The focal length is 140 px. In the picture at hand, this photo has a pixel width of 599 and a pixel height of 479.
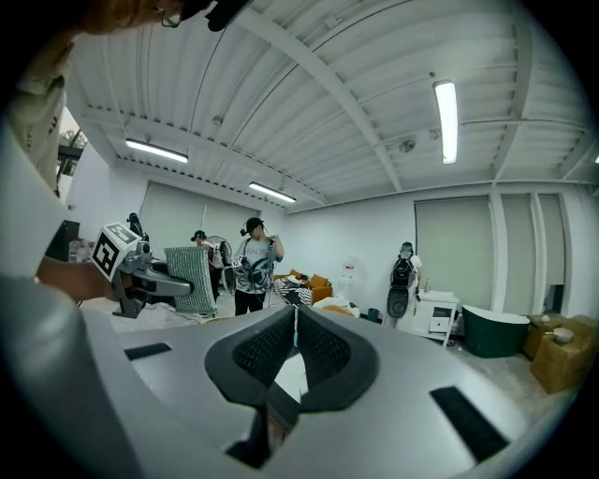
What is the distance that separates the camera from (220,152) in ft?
6.64

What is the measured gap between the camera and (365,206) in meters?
3.28

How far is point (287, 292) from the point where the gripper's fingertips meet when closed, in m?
3.92

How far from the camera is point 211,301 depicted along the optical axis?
0.22 m

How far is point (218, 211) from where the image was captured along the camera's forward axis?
13.238ft

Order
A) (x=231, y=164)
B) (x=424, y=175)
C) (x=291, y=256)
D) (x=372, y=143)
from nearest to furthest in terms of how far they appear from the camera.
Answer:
1. (x=372, y=143)
2. (x=424, y=175)
3. (x=231, y=164)
4. (x=291, y=256)

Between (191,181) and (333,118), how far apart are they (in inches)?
155.12

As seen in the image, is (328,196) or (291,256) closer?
(328,196)

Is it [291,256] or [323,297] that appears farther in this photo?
[291,256]

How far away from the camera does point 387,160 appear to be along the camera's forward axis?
178.4 cm

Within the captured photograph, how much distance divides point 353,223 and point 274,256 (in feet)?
8.13

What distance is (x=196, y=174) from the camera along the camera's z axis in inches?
121.61

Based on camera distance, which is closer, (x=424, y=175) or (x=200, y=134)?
(x=200, y=134)

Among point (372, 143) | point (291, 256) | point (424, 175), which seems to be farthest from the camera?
point (291, 256)

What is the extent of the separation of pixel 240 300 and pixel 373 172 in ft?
10.41

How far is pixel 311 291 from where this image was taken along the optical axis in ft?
10.85

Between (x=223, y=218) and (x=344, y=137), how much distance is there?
3998 millimetres

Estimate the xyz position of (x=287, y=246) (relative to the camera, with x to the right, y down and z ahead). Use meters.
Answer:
(-0.471, 0.344, 5.052)

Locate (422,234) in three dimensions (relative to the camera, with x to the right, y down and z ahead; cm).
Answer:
(247.4, -5.3, 234.6)

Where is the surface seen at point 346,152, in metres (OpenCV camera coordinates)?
(0.754, -1.384, 2.060)

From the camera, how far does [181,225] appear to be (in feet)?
10.87

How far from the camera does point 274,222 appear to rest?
202.88 inches

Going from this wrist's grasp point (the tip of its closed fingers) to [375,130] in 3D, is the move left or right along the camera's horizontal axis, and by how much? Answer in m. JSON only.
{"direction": "right", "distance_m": 0.991}

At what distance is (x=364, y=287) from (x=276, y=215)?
3.80 m

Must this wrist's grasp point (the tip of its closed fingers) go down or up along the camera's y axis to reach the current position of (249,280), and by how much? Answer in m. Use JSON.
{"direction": "down", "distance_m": 0.494}

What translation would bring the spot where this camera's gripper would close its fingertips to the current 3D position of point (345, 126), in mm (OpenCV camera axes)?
(600, -1511, 1431)

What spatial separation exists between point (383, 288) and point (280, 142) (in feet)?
11.09
